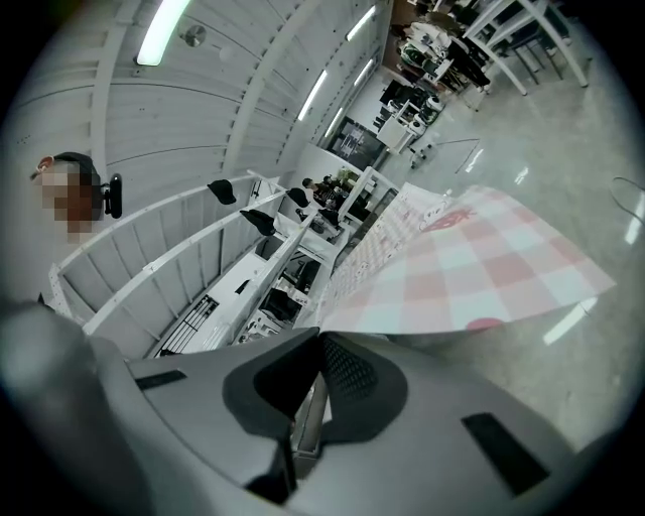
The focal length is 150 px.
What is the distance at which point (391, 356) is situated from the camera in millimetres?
67

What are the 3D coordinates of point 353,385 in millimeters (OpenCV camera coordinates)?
(17, 74, 70)

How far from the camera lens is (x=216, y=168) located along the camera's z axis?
1854 millimetres

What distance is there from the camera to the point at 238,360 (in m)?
0.06

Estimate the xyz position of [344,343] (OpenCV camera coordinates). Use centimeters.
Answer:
(1.3, 5.5, 8.7)

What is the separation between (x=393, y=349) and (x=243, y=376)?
0.08 meters

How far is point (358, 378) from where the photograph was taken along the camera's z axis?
2.70 inches

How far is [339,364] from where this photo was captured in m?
0.09

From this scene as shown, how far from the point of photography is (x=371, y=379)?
2.41 inches

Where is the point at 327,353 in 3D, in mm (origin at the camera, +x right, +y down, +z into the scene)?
(3, 70, 99)

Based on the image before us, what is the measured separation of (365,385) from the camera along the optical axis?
6.3 centimetres

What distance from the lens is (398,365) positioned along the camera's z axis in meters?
0.06

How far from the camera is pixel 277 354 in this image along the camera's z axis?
7.1 cm
